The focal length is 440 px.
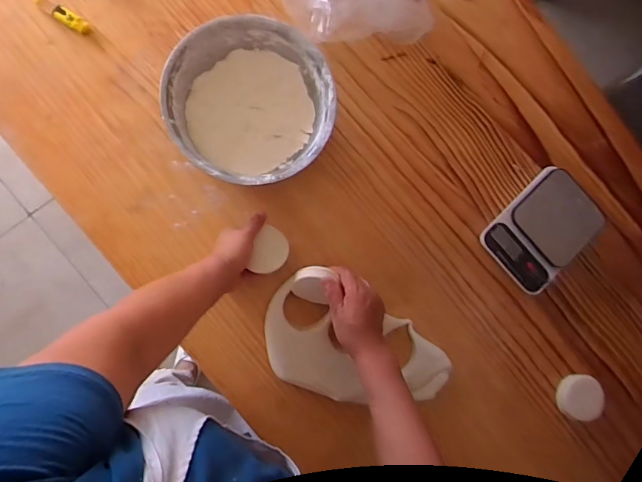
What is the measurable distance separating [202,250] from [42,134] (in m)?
0.29

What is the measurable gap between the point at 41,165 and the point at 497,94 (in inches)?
28.95

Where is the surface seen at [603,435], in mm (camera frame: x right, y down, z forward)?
(427, 294, 665)

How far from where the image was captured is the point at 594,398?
0.66 m

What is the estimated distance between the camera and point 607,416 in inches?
26.42

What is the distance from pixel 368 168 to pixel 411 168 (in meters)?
0.07

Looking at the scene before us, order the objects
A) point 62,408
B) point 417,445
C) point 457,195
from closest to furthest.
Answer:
point 62,408 < point 417,445 < point 457,195

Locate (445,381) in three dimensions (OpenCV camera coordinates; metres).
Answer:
(0.187, 0.211, 0.661)

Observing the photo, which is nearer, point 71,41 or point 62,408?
point 62,408

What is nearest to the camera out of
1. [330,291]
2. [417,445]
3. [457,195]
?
[417,445]

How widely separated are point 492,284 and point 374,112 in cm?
34.3

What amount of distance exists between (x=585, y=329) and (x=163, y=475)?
2.225 feet

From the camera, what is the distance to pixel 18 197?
1.40 m

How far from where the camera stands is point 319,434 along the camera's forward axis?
2.123 feet

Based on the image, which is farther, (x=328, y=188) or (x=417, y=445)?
(x=328, y=188)

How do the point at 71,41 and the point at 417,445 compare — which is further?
the point at 71,41

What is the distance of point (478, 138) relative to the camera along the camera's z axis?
0.74 metres

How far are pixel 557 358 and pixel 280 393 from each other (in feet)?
1.42

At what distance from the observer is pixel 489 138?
0.75 meters

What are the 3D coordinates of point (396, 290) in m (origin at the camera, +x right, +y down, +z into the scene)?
(0.120, 0.078, 0.697)

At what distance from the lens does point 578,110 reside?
768mm

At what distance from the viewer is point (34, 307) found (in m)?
1.32

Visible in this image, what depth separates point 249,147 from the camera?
71.7 centimetres
